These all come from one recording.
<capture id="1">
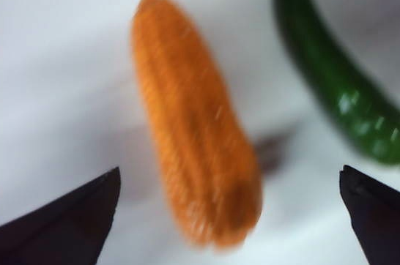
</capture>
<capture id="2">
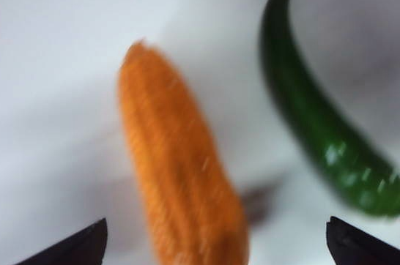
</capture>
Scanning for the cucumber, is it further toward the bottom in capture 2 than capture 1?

yes

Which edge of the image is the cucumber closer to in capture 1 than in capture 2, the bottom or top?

top

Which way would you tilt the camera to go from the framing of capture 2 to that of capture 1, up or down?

down

